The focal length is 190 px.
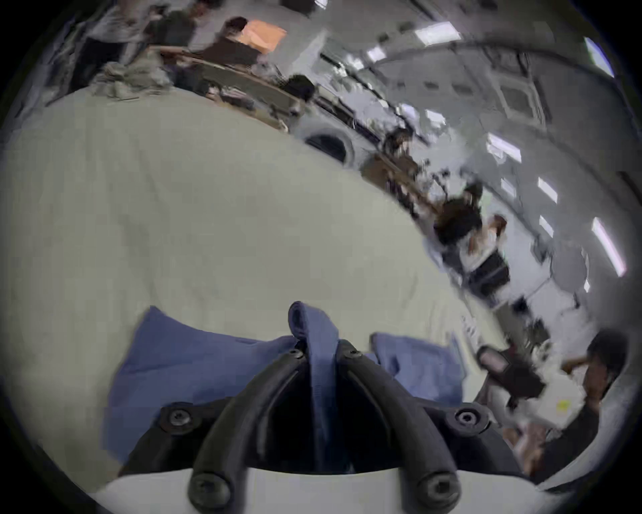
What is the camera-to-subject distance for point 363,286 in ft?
1.119

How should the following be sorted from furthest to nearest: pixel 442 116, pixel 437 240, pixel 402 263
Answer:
pixel 442 116
pixel 437 240
pixel 402 263

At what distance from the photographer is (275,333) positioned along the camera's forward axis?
18.9cm

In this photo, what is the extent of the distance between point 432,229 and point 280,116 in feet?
5.156

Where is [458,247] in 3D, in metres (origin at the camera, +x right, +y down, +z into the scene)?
(1.326, -0.102, 1.541)

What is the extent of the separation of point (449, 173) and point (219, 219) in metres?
4.867

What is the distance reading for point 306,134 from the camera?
3.642ft

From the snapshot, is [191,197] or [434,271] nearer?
[191,197]

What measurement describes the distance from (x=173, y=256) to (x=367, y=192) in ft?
2.734

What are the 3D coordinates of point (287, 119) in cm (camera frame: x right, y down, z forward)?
(-24.4, -99.7, 112.7)

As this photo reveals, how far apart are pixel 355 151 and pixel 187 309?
4.601 feet

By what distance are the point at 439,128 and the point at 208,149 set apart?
8.005 meters

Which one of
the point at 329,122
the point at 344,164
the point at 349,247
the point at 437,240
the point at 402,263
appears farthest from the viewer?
the point at 437,240

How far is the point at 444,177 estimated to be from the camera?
3506mm

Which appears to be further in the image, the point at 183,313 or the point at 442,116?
the point at 442,116

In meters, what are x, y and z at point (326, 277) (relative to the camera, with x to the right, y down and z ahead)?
(0.008, 0.031, 0.296)

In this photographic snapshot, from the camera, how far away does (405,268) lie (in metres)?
0.521

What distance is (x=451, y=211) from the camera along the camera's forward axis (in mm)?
1433

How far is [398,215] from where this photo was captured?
0.954 meters

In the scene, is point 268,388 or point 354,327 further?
point 354,327

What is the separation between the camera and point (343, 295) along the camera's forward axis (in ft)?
0.964

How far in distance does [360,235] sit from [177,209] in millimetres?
399

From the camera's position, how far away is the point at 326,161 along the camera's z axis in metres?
0.798
